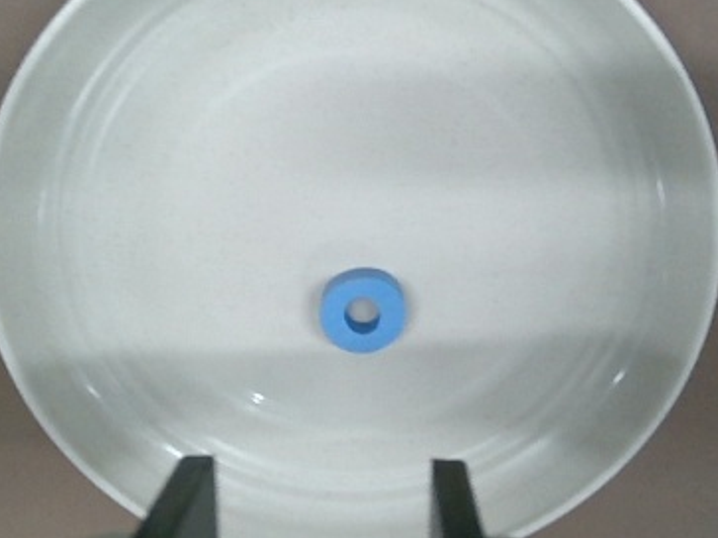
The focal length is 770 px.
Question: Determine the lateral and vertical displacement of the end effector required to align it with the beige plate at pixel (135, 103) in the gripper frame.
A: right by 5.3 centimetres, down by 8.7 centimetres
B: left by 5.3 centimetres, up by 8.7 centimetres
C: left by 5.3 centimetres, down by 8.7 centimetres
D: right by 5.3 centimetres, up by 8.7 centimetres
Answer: B: left by 5.3 centimetres, up by 8.7 centimetres

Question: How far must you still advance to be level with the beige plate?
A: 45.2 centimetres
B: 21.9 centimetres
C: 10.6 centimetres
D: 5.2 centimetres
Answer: D: 5.2 centimetres

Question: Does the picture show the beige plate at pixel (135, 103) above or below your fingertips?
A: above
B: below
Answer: A: above

